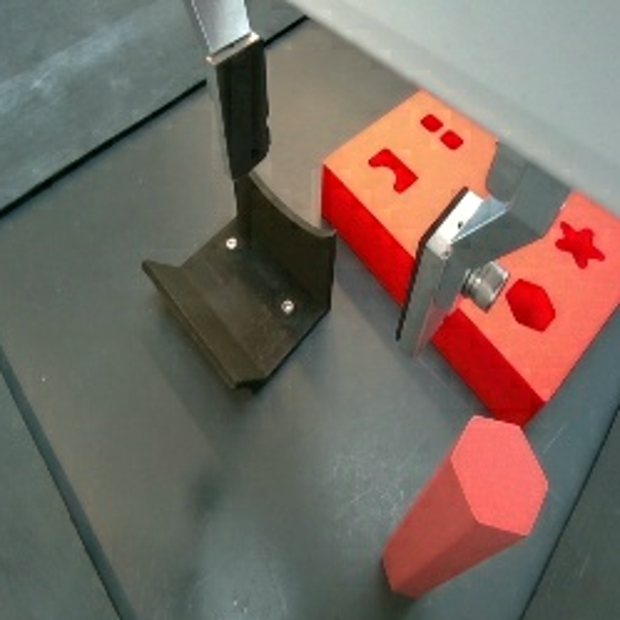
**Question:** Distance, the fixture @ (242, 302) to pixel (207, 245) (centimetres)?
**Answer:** 6.2 centimetres

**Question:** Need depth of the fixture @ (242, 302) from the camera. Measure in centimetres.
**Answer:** 33.8 centimetres

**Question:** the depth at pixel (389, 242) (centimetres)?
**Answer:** 32.2 centimetres

